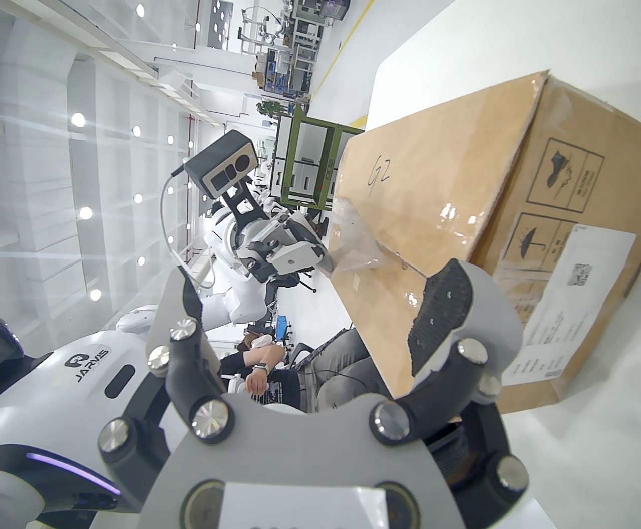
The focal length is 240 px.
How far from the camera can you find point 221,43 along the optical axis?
5415 millimetres

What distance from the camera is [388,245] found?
0.221 meters

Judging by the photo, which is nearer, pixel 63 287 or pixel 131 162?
pixel 63 287

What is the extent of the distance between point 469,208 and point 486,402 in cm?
10.4

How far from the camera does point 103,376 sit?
36.9 cm

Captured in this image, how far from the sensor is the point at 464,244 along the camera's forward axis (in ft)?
0.441

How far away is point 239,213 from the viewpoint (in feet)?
0.965

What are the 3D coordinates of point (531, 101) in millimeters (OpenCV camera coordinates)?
(102, -73, 105)

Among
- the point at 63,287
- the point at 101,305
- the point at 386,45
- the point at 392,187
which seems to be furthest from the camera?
the point at 101,305

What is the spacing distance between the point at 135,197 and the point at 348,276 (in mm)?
6121

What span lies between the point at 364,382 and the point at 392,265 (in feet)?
2.560

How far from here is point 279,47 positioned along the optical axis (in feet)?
15.288

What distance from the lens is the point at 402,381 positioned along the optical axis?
187 mm

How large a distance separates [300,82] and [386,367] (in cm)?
619.3

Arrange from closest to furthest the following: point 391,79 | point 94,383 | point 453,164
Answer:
point 453,164 → point 94,383 → point 391,79

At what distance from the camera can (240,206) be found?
0.986ft

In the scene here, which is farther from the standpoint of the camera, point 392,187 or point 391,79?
point 391,79

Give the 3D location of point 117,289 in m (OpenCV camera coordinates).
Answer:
(-4.015, 0.726, 4.598)

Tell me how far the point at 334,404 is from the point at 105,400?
0.763 metres

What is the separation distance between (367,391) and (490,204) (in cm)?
89.0

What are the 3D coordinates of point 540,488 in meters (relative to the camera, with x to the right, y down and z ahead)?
(0.226, 0.238, 0.204)

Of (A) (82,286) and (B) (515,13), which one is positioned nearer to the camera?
(B) (515,13)

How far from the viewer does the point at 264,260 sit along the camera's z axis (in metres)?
0.250
